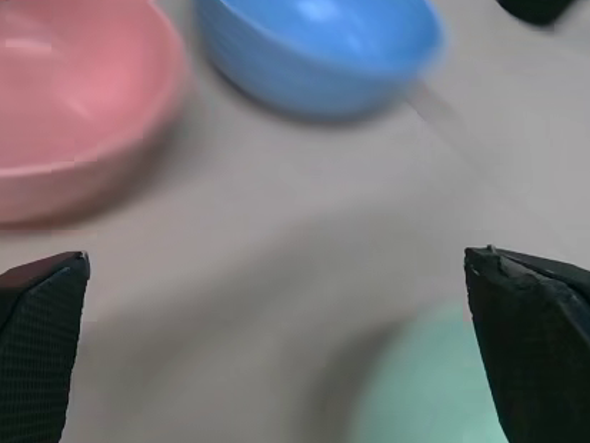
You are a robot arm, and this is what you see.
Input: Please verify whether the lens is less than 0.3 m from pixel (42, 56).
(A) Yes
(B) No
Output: (A) Yes
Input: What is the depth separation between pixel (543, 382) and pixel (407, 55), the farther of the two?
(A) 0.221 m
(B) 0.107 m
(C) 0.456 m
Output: (A) 0.221 m
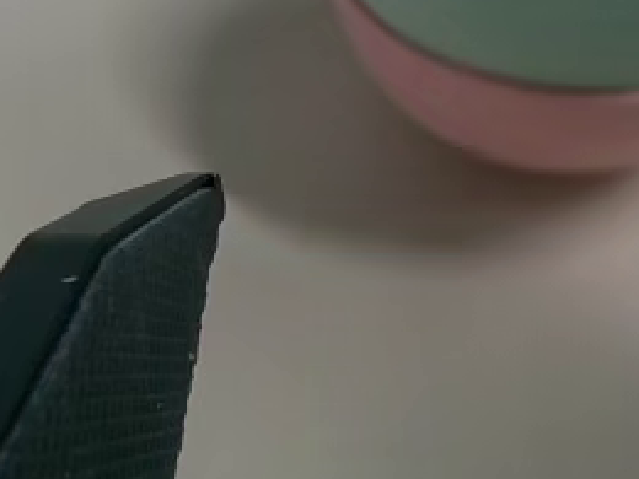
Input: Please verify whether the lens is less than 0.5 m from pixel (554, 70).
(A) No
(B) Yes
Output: (B) Yes
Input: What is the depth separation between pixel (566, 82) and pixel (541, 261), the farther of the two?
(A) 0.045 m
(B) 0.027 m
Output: (A) 0.045 m
